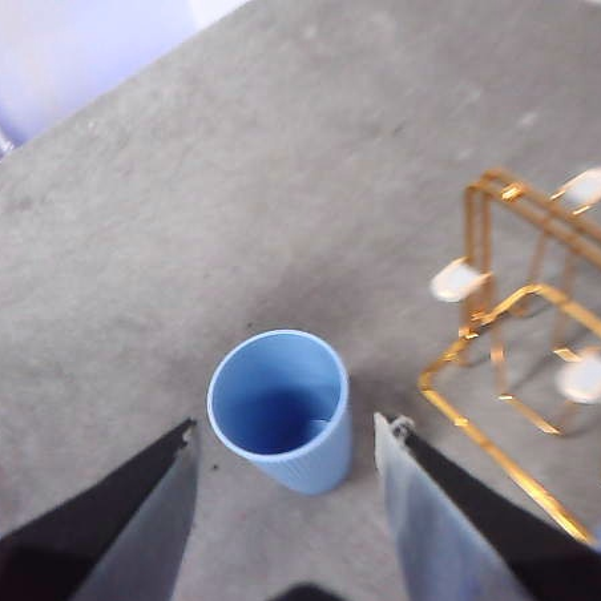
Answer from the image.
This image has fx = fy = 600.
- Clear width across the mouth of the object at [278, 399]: 3.1 inches
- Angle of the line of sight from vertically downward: 36°
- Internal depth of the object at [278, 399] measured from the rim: 4.0 inches
